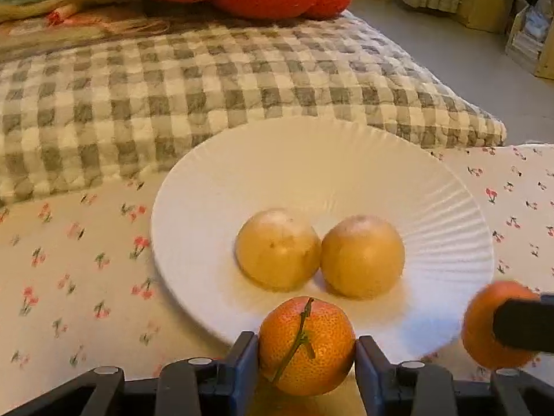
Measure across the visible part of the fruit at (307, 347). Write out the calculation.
Actual size ≈ 3.4 cm
Opposite edges: (307, 297), (307, 395)
Size in pixels = 395 − 297 = 98 px
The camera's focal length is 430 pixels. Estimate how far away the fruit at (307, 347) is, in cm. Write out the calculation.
Depth = focal length × actual size ÷ size in pixels = 430 × 3.4 ÷ 98 = 14.9 cm
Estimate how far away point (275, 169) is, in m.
0.309
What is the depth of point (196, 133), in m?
0.321
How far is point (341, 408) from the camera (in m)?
0.220
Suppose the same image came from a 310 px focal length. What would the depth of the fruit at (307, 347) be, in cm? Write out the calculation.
Depth = focal length × actual size ÷ size in pixels = 310 × 3.4 ÷ 98 = 10.8 cm
